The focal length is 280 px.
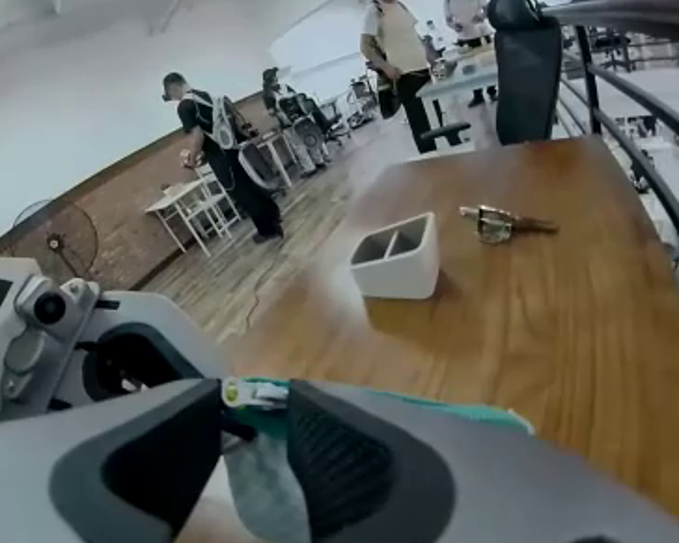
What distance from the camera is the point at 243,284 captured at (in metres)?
2.102

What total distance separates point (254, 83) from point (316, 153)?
5.162 feet

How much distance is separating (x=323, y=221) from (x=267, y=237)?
1.886 feet

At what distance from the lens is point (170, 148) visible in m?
2.835

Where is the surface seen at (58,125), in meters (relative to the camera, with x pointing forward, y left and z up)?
(1.726, 2.851, 1.527)

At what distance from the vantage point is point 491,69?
4.841 ft

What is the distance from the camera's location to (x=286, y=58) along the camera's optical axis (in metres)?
4.079

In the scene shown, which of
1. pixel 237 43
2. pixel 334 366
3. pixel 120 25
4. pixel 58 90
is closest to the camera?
pixel 334 366

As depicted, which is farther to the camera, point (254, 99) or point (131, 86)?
point (254, 99)

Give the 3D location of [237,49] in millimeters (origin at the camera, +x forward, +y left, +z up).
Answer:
(3325, 1354, 3414)

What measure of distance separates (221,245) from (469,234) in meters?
2.825

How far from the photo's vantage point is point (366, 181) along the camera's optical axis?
2.882 m

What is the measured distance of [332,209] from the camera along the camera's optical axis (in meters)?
2.631

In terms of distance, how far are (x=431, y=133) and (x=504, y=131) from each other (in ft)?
1.105

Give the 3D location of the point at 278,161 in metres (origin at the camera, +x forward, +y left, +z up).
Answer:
(3.473, 0.753, 1.457)

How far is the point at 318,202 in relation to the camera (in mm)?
2891

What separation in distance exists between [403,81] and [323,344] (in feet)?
6.953

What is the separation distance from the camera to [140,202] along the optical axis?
2.642 meters

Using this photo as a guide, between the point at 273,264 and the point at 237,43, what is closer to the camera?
the point at 273,264

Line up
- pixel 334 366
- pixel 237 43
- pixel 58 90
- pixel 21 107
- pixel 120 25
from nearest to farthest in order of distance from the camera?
pixel 334 366 < pixel 21 107 < pixel 58 90 < pixel 120 25 < pixel 237 43

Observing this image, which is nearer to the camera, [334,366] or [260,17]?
[334,366]

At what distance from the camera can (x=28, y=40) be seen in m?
1.115

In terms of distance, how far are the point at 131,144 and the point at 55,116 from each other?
37.28 inches
